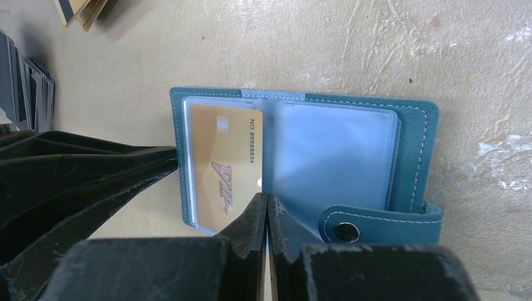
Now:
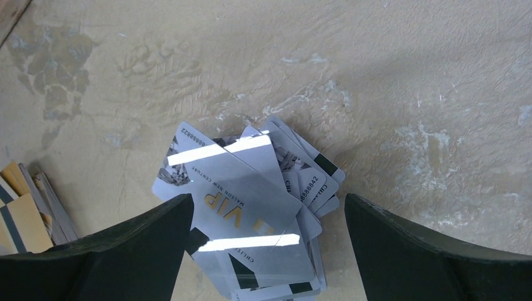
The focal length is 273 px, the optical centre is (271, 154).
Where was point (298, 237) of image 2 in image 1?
out of view
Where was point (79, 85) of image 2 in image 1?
out of view
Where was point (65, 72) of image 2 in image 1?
out of view
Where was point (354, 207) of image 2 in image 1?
on the gripper
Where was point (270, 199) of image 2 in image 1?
out of view
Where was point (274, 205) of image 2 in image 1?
out of view
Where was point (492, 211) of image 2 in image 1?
out of view
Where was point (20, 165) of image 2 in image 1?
out of view
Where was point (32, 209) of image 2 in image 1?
out of view
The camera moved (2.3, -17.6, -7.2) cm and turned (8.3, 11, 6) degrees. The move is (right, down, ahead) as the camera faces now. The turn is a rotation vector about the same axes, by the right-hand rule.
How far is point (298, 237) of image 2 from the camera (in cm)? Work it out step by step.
Same point in image 1: out of view, so can't triangulate
Depth ≈ 14.8 cm
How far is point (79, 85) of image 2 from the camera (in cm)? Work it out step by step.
Same point in image 1: out of view, so can't triangulate
Depth ≈ 22.5 cm
